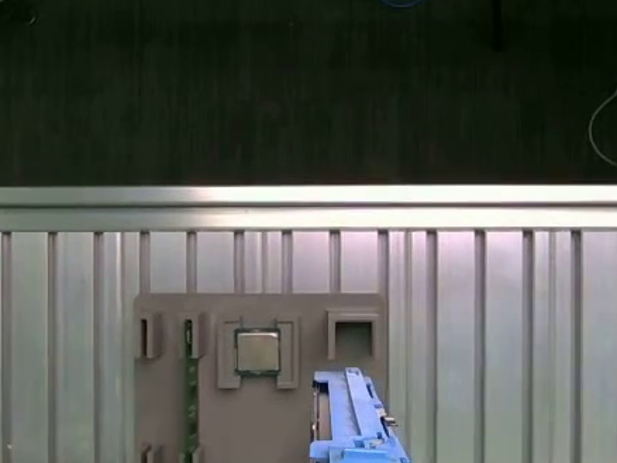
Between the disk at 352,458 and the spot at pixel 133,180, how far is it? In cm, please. Best guess: 124.9 cm.
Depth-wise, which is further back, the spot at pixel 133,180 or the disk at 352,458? The spot at pixel 133,180.
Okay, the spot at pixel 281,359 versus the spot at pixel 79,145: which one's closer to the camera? The spot at pixel 281,359, by the look of it.
